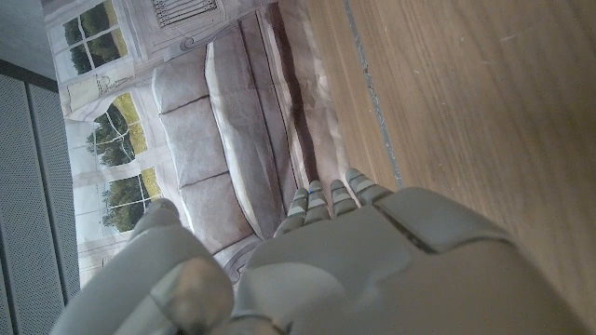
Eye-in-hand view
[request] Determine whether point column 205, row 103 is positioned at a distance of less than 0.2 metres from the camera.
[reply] No.
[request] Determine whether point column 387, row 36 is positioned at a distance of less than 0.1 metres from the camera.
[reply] No.
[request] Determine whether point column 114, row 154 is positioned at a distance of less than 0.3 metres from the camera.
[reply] No.
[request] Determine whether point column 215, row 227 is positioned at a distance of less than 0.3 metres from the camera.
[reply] No.
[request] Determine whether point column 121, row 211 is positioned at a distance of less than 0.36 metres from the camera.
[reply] No.
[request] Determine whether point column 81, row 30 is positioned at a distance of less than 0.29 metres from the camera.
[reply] No.
